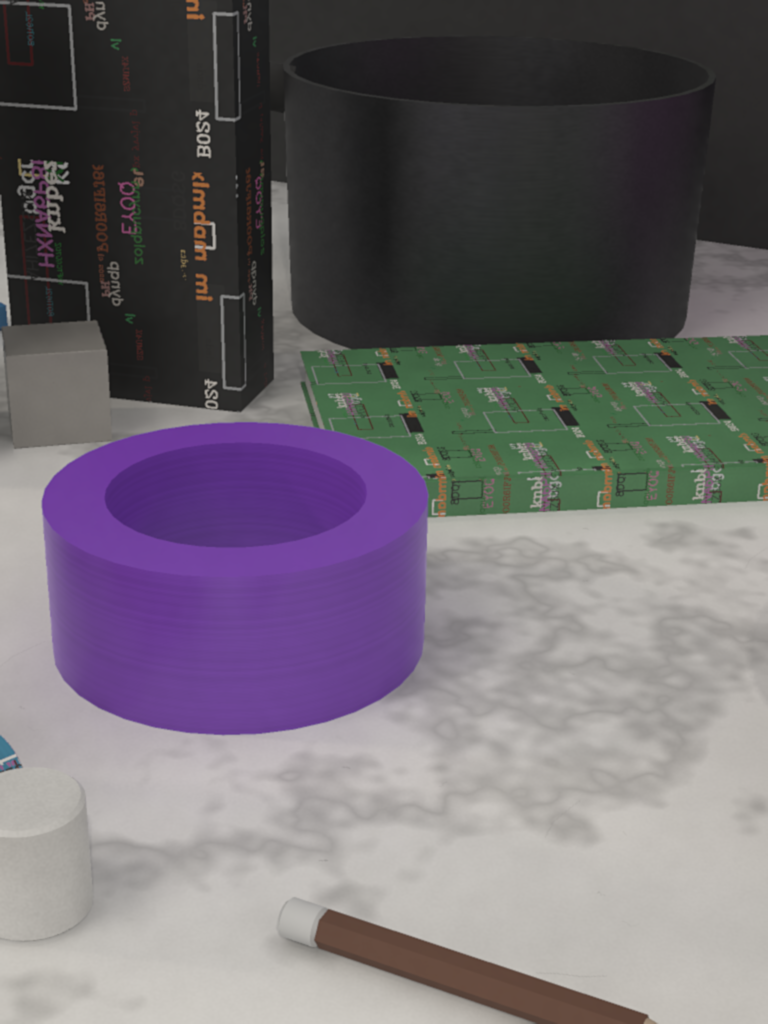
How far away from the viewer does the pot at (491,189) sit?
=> 685 mm
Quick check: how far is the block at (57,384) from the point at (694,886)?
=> 337 mm
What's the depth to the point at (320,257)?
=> 742 mm
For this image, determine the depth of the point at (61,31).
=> 623 mm
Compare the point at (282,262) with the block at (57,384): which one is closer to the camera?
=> The block at (57,384)
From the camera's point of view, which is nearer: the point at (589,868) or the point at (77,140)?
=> The point at (589,868)
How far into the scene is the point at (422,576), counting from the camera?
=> 474 mm
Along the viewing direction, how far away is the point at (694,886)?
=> 387 mm
